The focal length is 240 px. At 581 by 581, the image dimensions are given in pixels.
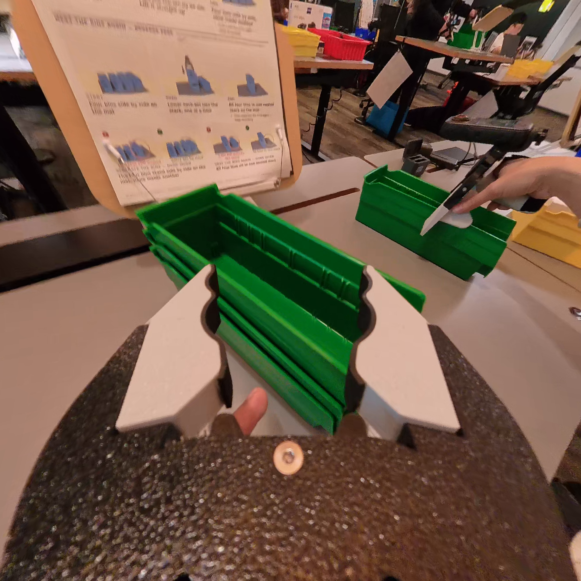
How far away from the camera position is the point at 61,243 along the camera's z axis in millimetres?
419

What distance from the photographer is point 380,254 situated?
0.511 meters

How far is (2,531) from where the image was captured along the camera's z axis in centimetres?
20.9

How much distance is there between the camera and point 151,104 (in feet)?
1.045

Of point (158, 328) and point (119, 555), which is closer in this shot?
point (119, 555)

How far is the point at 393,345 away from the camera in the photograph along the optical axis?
0.268 feet

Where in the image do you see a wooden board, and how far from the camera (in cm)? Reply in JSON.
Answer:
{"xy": [290, 121], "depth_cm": 42.9}

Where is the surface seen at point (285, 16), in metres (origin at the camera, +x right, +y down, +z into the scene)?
(-0.058, -2.988, 2.658)

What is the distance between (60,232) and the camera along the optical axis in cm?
43.4

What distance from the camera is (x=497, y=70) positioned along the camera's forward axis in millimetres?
2842

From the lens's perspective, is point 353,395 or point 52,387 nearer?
point 353,395

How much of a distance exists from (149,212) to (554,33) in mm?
8621

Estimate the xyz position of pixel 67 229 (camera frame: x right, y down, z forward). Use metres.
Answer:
(-0.404, -0.110, 0.441)

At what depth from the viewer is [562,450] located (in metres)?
0.306

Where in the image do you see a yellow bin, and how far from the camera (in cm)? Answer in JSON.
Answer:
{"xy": [547, 232], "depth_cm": 56.4}

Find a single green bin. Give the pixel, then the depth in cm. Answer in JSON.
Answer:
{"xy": [418, 226], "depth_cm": 48.7}

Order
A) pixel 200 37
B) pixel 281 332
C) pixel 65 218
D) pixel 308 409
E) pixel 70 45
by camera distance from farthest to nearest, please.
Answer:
1. pixel 65 218
2. pixel 200 37
3. pixel 70 45
4. pixel 308 409
5. pixel 281 332

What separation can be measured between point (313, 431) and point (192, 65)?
497mm

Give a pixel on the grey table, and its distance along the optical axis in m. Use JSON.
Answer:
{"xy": [78, 330], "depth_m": 0.328}

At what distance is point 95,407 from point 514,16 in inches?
232.51

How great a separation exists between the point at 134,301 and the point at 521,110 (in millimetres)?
5404
